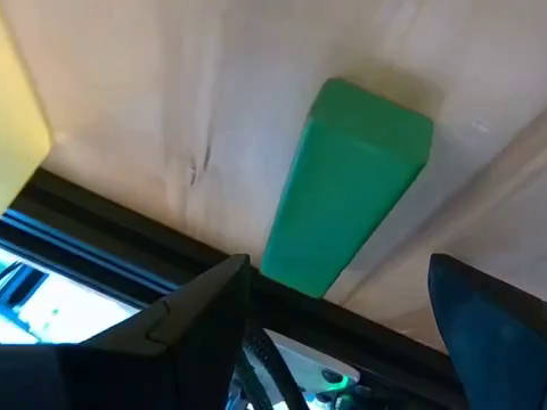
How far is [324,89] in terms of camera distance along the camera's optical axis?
70mm

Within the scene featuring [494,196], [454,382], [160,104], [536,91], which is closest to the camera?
[536,91]

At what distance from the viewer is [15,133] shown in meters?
0.121

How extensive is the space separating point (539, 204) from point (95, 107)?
120 mm

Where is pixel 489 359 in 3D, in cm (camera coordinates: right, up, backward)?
(4.5, -3.3, -7.3)

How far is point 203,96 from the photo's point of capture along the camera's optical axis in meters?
0.092

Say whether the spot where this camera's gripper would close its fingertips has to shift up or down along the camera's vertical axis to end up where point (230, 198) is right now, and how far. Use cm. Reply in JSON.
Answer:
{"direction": "up", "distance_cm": 2.2}

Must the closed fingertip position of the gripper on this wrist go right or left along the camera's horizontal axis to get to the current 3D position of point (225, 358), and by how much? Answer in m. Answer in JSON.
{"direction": "left", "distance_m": 0.032}

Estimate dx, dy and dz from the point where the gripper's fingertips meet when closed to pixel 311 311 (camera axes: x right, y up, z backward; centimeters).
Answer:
(-0.5, -2.4, -4.3)

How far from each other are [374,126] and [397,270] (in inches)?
2.69

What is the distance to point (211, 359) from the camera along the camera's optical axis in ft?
0.248

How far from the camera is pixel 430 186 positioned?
8.5 centimetres

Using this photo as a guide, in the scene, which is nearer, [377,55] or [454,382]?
[377,55]

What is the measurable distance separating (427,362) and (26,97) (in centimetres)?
17.4

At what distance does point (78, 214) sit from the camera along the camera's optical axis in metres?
0.156

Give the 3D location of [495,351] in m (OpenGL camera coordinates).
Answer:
(0.046, -0.030, -0.071)

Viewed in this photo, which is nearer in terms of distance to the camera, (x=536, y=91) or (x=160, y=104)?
(x=536, y=91)

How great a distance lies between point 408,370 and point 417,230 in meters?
0.080

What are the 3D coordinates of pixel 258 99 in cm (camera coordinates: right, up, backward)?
(-0.3, 2.4, -8.6)

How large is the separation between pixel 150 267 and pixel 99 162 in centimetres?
4.5

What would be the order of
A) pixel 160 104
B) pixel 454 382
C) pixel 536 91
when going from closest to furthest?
1. pixel 536 91
2. pixel 160 104
3. pixel 454 382

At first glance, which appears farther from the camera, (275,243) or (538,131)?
(275,243)

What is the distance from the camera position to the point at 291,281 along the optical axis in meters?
0.113

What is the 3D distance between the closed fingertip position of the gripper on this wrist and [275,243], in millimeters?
24

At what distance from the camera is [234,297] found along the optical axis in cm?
8.8

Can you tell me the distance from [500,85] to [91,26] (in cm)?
8.8

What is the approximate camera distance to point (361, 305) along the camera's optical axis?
0.151 metres
